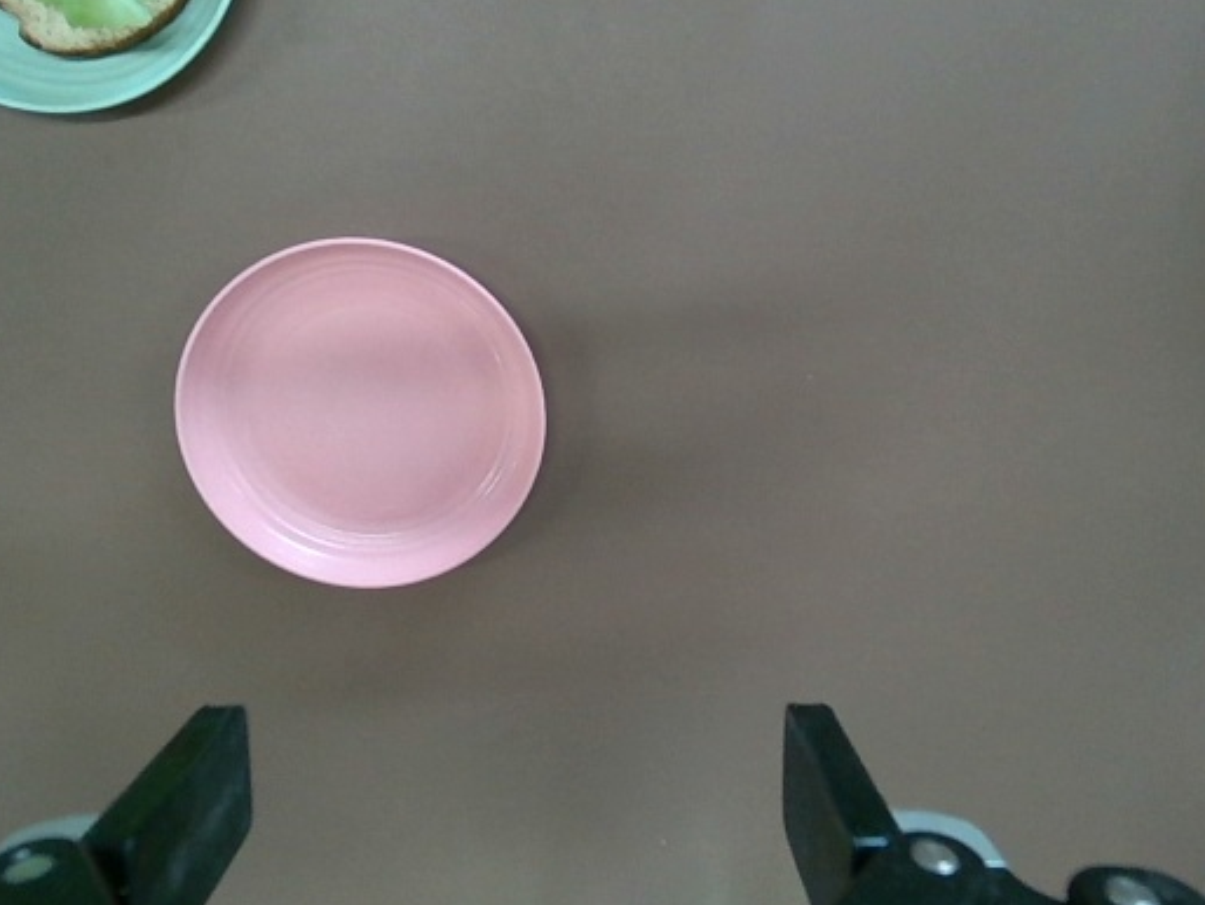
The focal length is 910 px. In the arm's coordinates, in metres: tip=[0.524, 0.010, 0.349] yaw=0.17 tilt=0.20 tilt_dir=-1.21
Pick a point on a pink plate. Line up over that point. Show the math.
Pink plate: at (359, 399)
Going straight down, the gripper lands at: (531, 311)
Error right in the image: about -0.098 m
Error up in the image: about -0.046 m
Image right, in the arm's axes = (cos(yaw), sin(yaw)) = (cos(0.17), sin(0.17)) = (0.986, 0.169)
Image up, in the arm's axes = (-sin(yaw), cos(yaw)) = (-0.169, 0.986)
Move = error right * image right + error up * image up = -0.098 * (0.986, 0.169) + (-0.046) * (-0.169, 0.986) = (-0.089, -0.062) m
Goal = tip + move = (0.524, 0.010) + (-0.089, -0.062) = (0.435, -0.052) m
Distance to move = sqrt((-0.089)^2 + (-0.062)^2) = 0.108 m
Lined up before the move (within 0.02 m)? 0.108 >= 0.02, so no
